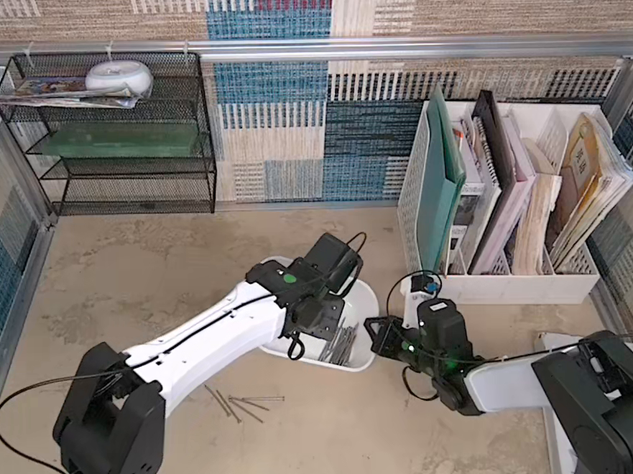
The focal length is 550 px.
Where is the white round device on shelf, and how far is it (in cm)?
(130, 76), 89.9 cm
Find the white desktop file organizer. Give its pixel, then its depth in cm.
(501, 204), 86.9 cm
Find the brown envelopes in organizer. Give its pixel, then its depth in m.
(597, 177), 0.907 m
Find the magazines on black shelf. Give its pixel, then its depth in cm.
(121, 86), 80.4 cm
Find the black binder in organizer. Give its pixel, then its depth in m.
(486, 113), 0.943 m
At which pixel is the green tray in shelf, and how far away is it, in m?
(125, 141), 0.963 m
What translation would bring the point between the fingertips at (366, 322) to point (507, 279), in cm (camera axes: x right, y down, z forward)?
25.9, -7.6, 1.3
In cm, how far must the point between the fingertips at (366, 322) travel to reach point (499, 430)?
28.2
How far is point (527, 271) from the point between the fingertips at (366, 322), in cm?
30.7
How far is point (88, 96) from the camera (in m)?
0.810
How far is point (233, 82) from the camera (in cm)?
103.0
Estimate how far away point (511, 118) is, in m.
0.995
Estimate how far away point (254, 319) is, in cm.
57.9
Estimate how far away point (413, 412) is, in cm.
92.5
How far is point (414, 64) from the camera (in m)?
1.012
